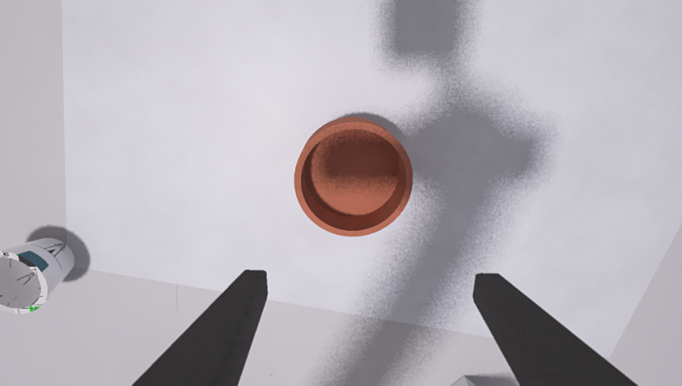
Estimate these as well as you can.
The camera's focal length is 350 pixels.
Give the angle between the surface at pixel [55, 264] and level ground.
About 78°
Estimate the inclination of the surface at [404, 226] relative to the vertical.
About 90°
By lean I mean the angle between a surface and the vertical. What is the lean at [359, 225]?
About 0°
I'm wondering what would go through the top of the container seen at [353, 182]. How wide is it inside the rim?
About 6.3 cm
